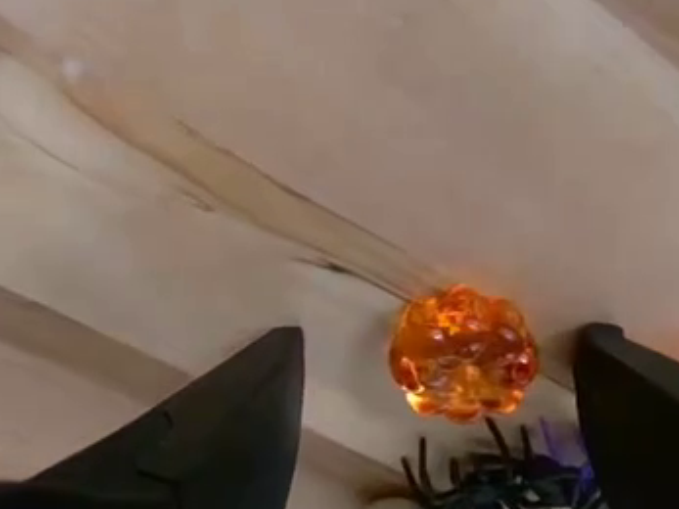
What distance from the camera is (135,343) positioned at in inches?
4.35

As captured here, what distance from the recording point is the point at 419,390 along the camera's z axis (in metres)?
0.101

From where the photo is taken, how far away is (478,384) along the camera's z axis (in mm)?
99

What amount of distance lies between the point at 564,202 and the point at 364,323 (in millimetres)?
37

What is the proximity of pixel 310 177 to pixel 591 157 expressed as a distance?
0.039 metres

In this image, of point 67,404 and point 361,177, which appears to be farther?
point 67,404

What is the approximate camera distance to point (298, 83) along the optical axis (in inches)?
3.24

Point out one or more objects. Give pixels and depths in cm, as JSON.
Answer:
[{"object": "black spider", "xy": [478, 476], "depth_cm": 11.7}, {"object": "translucent orange pumpkin trinket", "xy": [464, 353], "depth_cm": 9.7}]

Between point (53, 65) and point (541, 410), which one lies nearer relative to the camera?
point (53, 65)

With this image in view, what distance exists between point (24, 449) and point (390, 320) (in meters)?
0.080

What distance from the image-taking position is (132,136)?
89 mm

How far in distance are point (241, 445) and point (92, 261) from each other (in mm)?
45

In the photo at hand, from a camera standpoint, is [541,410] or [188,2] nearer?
[188,2]

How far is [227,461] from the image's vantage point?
69 mm

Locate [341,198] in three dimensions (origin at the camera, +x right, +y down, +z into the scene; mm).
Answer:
(0, -8, 91)

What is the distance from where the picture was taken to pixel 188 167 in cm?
9.1

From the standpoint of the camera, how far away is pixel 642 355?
8.7 cm

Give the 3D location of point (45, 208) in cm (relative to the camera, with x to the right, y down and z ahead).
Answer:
(-4.3, -0.7, 9.7)
